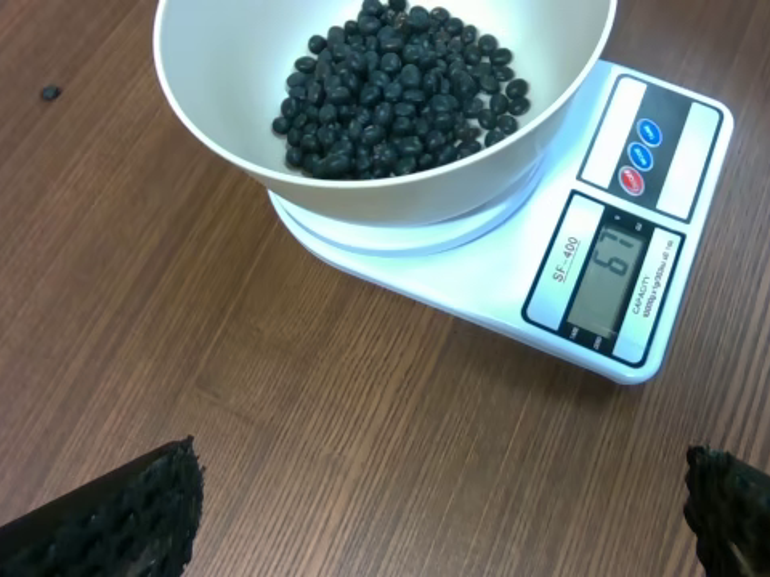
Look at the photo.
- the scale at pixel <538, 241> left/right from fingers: 0.04 meters right
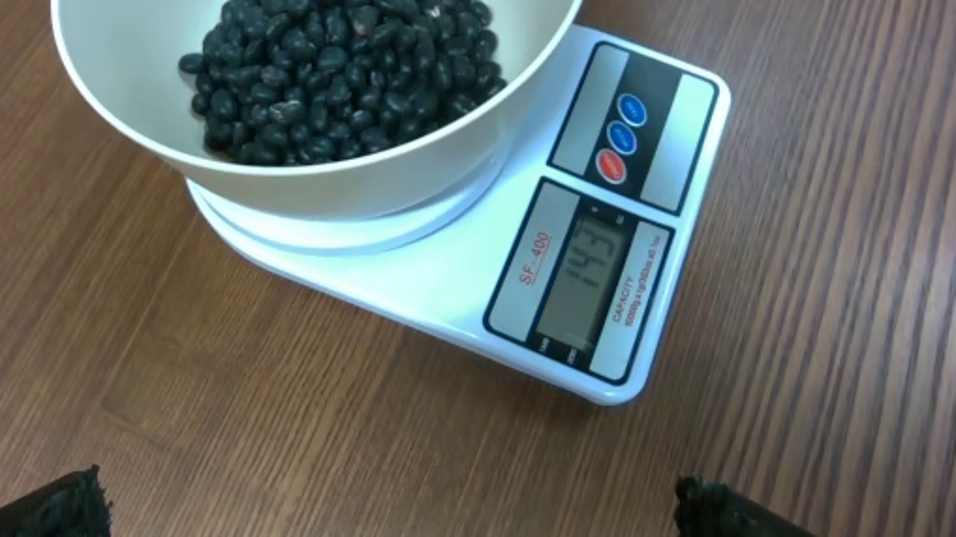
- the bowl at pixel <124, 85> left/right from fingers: 0.09 meters left
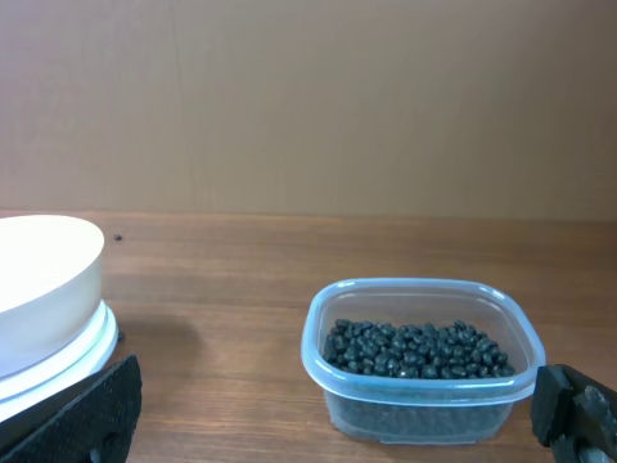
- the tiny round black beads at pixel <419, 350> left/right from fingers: 0.05 meters right
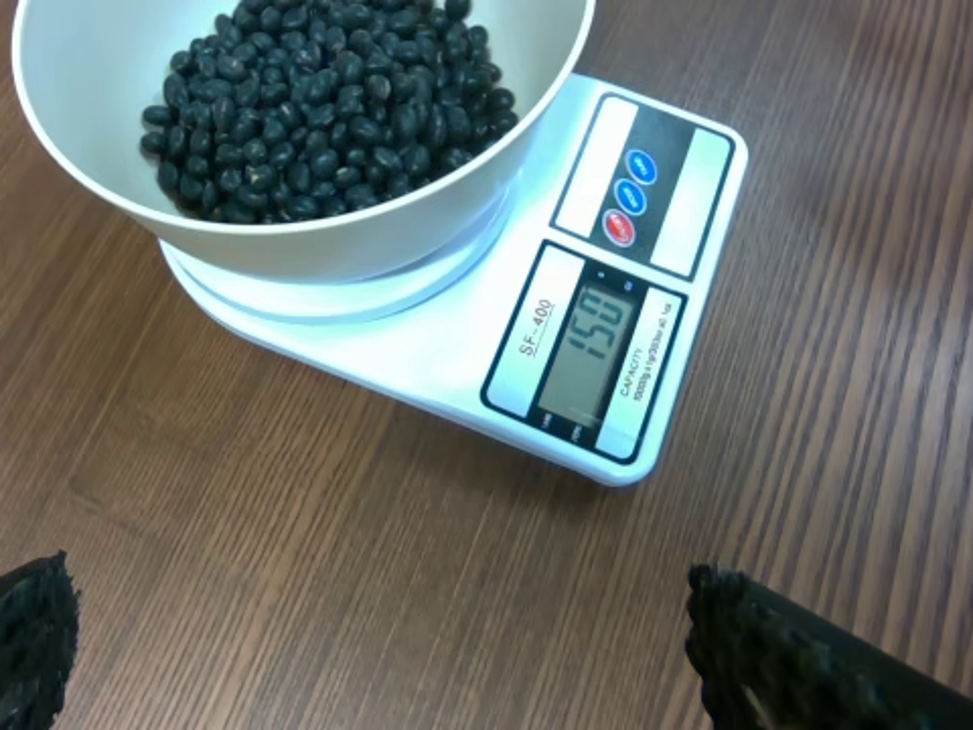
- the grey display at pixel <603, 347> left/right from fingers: 0.07 meters right
